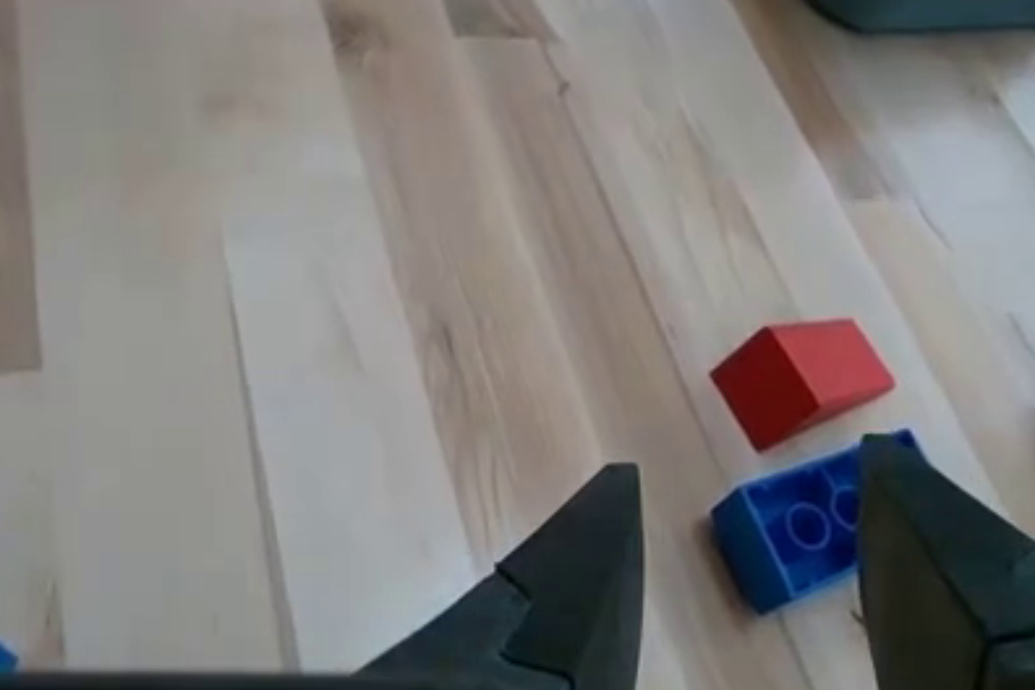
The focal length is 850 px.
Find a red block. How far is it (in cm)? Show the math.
Pixel: (806, 369)
Edge pixels: (778, 327), (821, 419)
Size in the image = sqrt((821 - 778)^2 + (419 - 327)^2) = 102 px
Real size: about 3.0 cm
Distance = focal length * real size / size in the image = 850 * 3.0 / 102 = 25.0 cm
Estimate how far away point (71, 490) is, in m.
0.188
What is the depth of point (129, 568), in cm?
18.4
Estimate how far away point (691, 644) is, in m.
0.219
